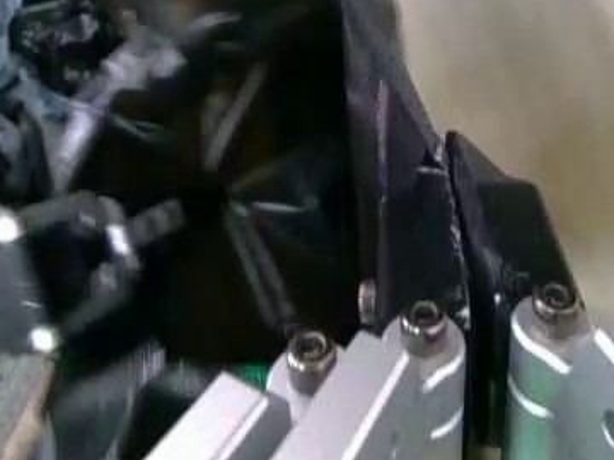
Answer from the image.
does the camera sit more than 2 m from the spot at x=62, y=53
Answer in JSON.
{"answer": false}
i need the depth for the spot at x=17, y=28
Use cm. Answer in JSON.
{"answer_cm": 87.4}
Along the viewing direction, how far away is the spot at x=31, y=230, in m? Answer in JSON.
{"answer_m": 0.199}
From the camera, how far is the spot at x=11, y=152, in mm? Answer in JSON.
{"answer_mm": 746}
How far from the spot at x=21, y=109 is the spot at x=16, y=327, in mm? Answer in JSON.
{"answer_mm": 777}
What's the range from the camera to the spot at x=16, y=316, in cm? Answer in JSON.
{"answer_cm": 20.2}
